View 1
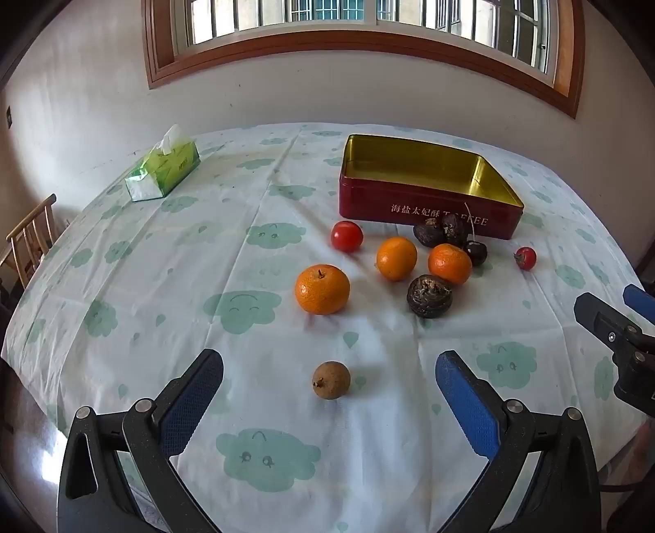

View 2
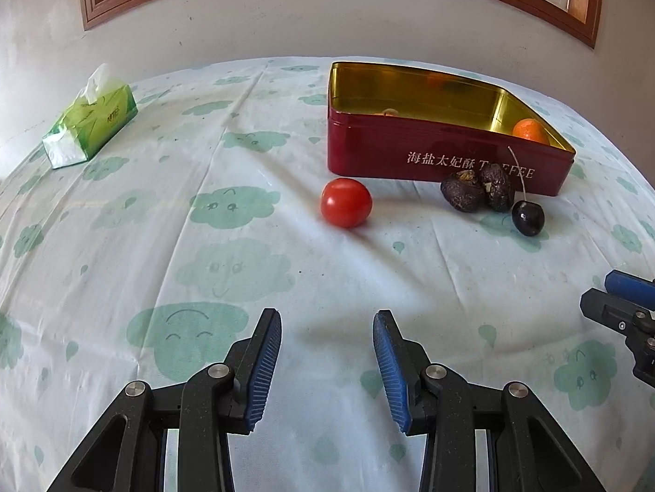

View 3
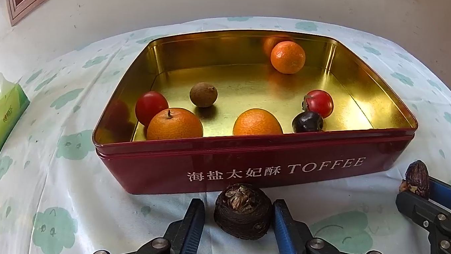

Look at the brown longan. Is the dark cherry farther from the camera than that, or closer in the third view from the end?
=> farther
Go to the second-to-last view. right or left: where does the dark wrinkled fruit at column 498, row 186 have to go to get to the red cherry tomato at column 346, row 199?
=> left
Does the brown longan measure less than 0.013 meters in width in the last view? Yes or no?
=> no
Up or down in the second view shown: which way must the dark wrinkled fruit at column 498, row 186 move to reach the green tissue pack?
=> up
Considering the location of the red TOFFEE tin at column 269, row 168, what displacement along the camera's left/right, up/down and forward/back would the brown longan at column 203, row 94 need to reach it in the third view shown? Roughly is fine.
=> 0.05 meters right / 0.06 meters down / 0.06 meters back
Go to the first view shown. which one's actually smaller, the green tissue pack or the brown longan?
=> the brown longan
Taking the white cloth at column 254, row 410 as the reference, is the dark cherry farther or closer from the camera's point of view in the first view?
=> farther
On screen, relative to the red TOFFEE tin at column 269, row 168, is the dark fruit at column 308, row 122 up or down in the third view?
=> up
